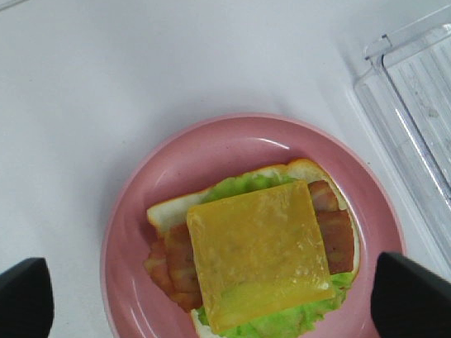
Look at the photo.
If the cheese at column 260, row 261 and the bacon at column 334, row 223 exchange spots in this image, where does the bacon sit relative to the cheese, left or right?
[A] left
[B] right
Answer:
A
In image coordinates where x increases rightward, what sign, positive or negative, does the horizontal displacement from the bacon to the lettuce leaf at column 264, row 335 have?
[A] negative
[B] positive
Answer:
A
